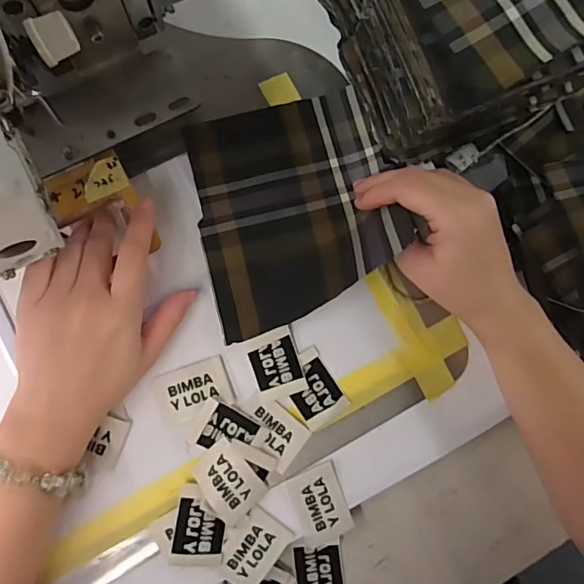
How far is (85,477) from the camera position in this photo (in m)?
0.307

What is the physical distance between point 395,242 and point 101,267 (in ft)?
0.597

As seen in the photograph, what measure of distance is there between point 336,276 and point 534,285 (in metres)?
0.154

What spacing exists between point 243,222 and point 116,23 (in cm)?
15.1

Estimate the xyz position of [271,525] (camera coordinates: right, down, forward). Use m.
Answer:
(-0.014, 0.156, 0.318)

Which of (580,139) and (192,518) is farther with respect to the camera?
(580,139)

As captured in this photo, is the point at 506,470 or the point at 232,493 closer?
the point at 232,493

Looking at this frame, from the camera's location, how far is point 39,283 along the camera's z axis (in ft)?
0.891

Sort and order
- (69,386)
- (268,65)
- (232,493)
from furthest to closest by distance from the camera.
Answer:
(268,65) > (232,493) > (69,386)

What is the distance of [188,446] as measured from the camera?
1.036 ft

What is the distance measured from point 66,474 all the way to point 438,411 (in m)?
0.246

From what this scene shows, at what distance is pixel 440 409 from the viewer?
335 mm

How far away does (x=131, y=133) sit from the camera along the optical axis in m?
0.304

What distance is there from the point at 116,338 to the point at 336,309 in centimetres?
15.1

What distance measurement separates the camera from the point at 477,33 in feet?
0.768

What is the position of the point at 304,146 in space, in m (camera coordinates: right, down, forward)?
(0.009, -0.110, 0.341)

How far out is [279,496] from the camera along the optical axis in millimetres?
319

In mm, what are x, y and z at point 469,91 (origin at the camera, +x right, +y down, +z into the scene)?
(95, -107, 242)

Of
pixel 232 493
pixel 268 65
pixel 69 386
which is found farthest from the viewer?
pixel 268 65

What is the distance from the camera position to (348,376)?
13.09 inches

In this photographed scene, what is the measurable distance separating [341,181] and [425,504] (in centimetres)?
24.5

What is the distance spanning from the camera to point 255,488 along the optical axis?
1.026 feet

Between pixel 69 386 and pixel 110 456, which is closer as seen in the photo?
pixel 69 386
